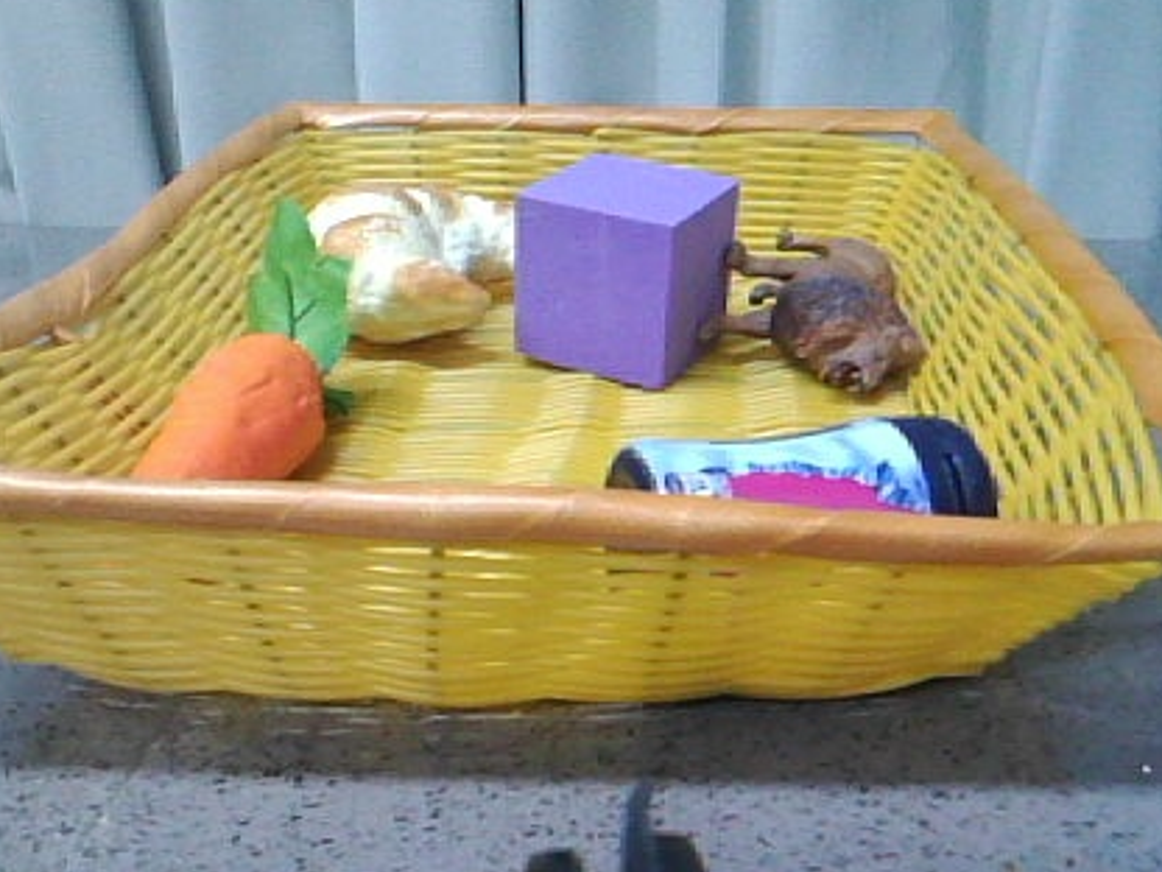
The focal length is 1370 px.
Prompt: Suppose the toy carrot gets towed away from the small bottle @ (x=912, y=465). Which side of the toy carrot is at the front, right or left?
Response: Left.

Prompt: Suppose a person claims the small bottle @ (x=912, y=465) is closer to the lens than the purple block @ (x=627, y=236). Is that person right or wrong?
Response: Right.

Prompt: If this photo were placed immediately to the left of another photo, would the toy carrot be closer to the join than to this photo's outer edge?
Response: No.

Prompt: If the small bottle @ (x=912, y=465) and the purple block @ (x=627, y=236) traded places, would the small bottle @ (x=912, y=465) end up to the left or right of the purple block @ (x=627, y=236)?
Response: Left.

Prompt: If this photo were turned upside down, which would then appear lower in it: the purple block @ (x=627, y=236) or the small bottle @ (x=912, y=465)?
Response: The purple block.

